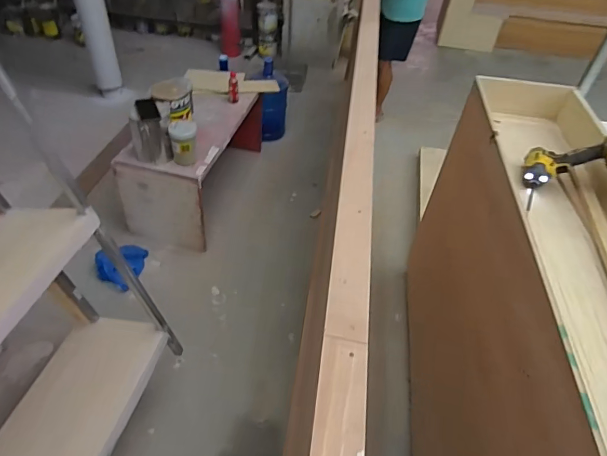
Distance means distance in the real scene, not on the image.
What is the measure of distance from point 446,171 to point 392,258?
1.739 ft

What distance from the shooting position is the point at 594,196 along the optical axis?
1010mm

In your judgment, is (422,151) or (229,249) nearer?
(229,249)

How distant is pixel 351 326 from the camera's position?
716mm

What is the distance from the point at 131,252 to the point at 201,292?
0.364 metres

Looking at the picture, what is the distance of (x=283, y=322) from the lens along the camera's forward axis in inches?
65.40

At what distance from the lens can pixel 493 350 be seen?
2.777 ft

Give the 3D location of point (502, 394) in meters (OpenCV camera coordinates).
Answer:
(0.360, 0.302, 0.768)

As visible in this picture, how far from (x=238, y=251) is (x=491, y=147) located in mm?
1176

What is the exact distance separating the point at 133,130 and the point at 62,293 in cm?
65.7

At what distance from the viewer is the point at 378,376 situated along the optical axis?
66.24 inches

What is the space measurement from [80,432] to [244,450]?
49.4 centimetres

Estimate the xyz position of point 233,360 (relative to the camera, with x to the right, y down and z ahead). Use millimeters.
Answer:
(-269, 504, 1542)

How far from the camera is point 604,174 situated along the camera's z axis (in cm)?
102.4

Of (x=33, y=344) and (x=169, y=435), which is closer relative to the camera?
(x=169, y=435)

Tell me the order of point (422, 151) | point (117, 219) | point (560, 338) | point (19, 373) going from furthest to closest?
point (422, 151), point (117, 219), point (19, 373), point (560, 338)

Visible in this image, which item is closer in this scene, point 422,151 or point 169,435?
point 169,435

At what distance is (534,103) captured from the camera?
4.155 ft

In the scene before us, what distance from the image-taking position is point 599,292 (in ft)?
2.721

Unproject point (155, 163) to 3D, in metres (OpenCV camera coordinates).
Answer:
(-0.593, -0.257, 1.594)

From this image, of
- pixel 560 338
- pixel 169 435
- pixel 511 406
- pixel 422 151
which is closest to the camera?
pixel 560 338

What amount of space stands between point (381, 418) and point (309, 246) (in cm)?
76.0

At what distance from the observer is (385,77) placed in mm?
2499
